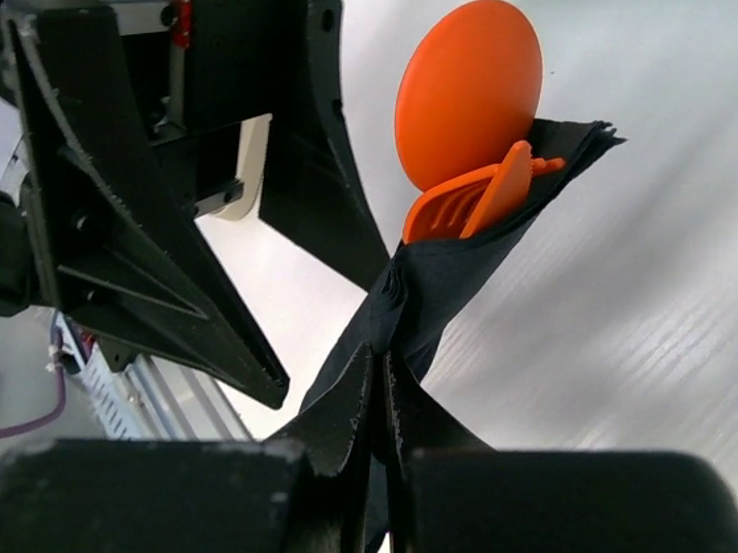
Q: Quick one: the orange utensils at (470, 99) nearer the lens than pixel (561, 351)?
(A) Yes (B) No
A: (A) Yes
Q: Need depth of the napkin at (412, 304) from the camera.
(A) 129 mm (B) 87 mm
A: (A) 129 mm
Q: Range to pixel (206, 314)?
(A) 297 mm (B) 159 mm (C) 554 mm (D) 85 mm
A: (B) 159 mm
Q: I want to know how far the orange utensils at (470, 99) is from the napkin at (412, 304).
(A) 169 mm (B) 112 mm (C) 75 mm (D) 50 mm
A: (D) 50 mm
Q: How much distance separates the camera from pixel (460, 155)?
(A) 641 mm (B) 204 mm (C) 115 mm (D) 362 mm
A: (C) 115 mm
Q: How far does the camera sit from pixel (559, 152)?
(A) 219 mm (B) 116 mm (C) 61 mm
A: (B) 116 mm
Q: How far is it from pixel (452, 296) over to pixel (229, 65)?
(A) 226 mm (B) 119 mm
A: (B) 119 mm
